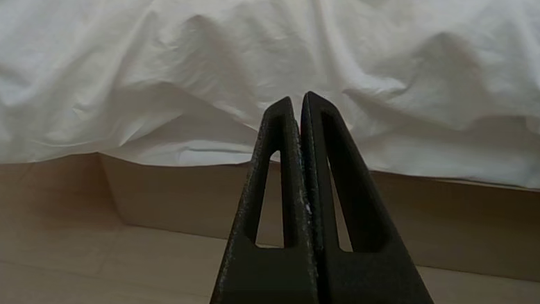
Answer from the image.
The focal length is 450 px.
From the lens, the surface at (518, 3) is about 44 centimeters away.
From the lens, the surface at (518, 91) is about 45 centimeters away.
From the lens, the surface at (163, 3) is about 49 centimeters away.
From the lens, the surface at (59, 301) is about 84 centimeters away.
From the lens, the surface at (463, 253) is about 83 centimeters away.
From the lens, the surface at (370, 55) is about 48 centimeters away.
